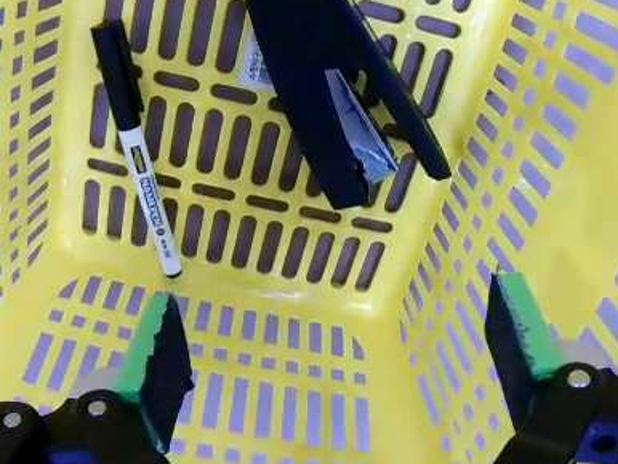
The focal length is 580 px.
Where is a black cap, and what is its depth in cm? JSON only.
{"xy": [119, 69], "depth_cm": 24.8}
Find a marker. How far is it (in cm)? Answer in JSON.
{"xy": [108, 37], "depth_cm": 24.3}
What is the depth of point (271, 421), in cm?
24.9
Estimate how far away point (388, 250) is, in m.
0.304
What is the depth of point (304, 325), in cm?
30.5
